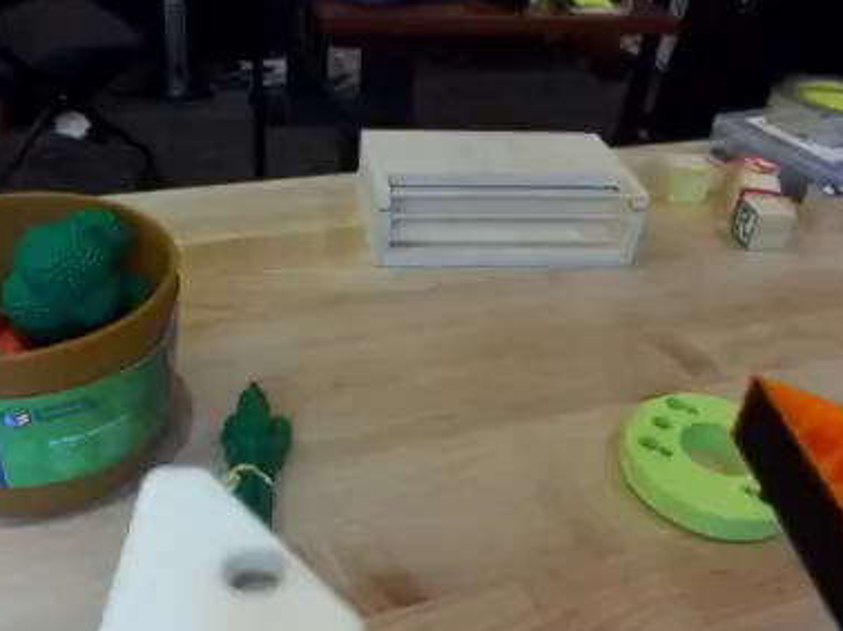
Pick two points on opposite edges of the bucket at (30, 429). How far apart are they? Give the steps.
Actual size ≈ 15.4 cm
Opposite edges: (3, 195), (3, 513)
Size in the image = 513 − 195 = 318 px
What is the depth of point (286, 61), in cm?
335.0
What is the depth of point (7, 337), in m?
0.37
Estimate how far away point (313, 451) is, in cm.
40.9
